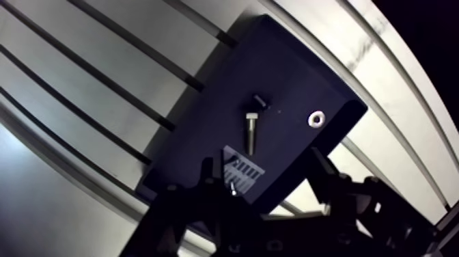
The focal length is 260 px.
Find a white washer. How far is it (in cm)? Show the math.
Position in the image: (315, 118)
Endpoints: (310, 126), (323, 113)
Size in the image = sqrt((323 - 310)^2 + (126 - 113)^2) = 18 px
Actual size: about 1.8 cm
Depth = focal length * actual size / size in the image = 260 * 1.8 / 18 = 26.0 cm
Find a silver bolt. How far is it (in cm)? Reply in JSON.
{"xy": [251, 133], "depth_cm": 23.7}
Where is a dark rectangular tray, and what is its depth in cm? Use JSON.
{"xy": [204, 123], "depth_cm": 24.6}
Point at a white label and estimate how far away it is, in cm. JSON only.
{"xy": [242, 171], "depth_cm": 26.5}
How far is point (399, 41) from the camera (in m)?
0.210
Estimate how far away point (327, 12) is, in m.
0.206
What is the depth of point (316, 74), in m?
0.224
